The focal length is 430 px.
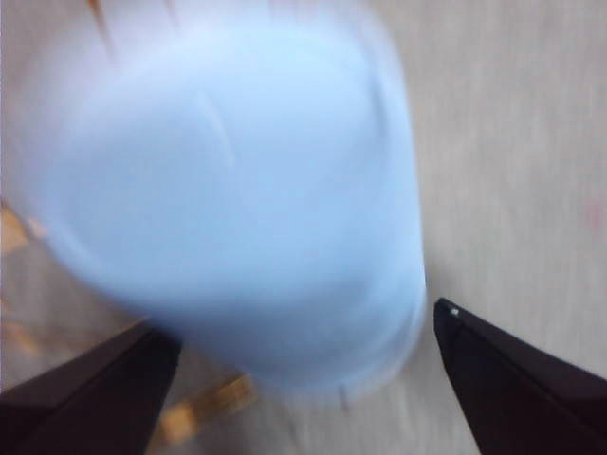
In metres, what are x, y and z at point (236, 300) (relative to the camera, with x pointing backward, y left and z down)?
(-0.093, 0.016, 0.016)

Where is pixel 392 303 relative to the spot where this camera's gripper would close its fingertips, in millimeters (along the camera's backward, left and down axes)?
(-27, -30, 1)

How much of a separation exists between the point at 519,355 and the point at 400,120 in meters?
0.186

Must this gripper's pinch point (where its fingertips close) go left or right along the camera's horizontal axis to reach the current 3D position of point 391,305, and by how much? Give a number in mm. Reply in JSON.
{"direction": "right", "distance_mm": 30}

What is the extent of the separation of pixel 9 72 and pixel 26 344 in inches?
6.96

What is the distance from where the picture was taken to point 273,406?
186 mm

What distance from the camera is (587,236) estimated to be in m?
0.224

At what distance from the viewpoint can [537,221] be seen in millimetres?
227

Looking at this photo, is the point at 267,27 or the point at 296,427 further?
the point at 296,427

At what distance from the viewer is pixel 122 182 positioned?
0.317ft

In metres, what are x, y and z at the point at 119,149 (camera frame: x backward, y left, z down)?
(-0.100, 0.044, -0.018)

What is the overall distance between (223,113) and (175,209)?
25mm

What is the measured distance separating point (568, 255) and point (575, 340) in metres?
0.044

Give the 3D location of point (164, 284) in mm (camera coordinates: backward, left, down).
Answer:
(-89, 30, 12)

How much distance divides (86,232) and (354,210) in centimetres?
5.9

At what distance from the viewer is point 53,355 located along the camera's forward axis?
7.61 inches

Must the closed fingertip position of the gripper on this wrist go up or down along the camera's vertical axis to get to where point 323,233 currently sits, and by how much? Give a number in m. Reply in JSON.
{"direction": "up", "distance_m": 0.026}

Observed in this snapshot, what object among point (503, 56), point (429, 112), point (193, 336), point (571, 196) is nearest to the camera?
point (193, 336)

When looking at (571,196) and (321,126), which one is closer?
(321,126)

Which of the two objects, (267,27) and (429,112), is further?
(429,112)

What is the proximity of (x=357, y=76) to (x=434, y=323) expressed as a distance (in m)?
0.078

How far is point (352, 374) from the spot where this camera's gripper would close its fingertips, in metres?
0.063

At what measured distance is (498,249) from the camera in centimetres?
22.0

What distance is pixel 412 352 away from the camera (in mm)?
197

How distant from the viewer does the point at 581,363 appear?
19.4 centimetres

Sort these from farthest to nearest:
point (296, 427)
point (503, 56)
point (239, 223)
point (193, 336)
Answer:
point (503, 56) → point (296, 427) → point (193, 336) → point (239, 223)

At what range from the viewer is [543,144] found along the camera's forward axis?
25.0cm
